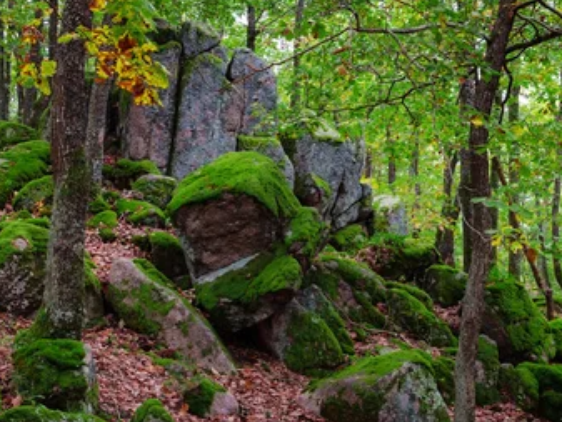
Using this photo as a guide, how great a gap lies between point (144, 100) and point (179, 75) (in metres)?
13.0

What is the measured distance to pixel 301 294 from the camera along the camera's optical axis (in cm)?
1140

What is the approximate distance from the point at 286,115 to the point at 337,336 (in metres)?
4.85

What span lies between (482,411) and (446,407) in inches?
70.1

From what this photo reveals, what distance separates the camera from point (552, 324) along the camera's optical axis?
14406mm

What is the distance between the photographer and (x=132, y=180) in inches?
586

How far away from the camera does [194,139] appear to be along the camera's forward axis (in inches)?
656

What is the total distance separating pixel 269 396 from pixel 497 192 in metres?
4.98

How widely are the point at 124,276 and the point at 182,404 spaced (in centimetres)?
268

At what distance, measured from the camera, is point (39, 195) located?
1268 cm

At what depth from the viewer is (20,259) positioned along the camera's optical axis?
339 inches

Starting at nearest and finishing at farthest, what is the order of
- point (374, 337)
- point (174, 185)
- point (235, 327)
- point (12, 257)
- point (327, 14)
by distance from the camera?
point (327, 14) → point (12, 257) → point (235, 327) → point (374, 337) → point (174, 185)

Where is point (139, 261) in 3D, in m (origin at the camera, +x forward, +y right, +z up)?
(10.25, -2.62, -0.92)

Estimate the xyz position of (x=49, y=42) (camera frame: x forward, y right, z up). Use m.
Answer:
(15.59, -6.78, 4.92)

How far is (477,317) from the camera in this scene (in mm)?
7305

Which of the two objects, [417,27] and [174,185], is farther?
[174,185]

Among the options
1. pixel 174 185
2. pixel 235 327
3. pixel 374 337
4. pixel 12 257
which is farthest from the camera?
pixel 174 185

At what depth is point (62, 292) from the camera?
7.30 m

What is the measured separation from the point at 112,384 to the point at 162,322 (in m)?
1.86

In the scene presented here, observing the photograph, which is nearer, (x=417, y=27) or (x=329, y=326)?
(x=417, y=27)

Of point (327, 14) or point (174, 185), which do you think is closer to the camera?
point (327, 14)

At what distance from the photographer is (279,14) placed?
2190 centimetres

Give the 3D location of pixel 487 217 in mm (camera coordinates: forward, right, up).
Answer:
(7241, 2516, -65)
